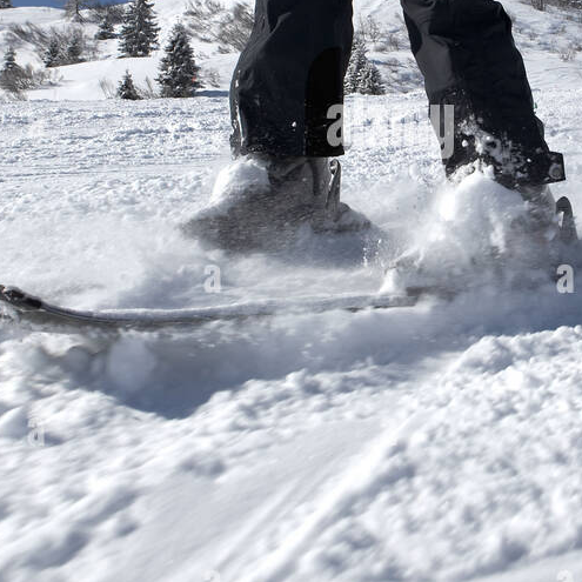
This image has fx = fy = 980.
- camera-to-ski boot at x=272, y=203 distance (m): 2.04
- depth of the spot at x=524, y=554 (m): 1.05
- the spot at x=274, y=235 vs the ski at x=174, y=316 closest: ski at x=174, y=316
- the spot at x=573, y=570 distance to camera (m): 1.03
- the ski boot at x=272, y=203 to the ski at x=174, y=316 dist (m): 0.51
